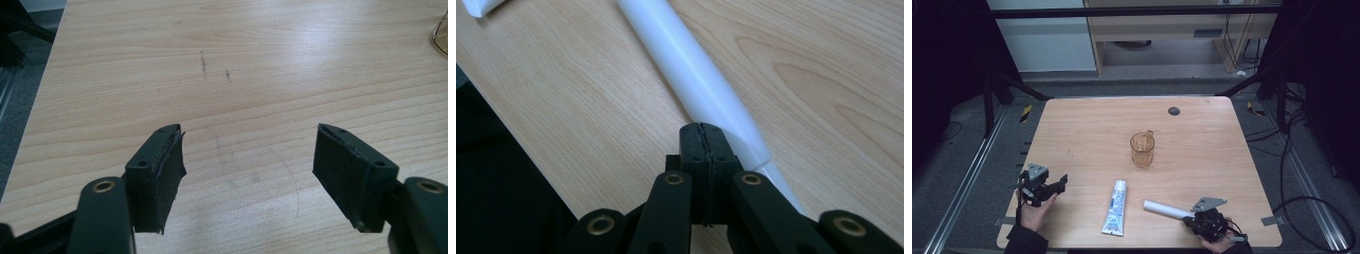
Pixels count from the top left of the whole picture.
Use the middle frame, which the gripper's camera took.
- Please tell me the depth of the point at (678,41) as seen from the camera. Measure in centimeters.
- 12.3cm
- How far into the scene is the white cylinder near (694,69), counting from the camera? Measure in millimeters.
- 118mm
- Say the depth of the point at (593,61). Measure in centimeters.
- 14.6cm
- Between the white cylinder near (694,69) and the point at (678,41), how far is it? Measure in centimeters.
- 1.9cm
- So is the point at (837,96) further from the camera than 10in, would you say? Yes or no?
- no
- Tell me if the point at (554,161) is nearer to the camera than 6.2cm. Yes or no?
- no
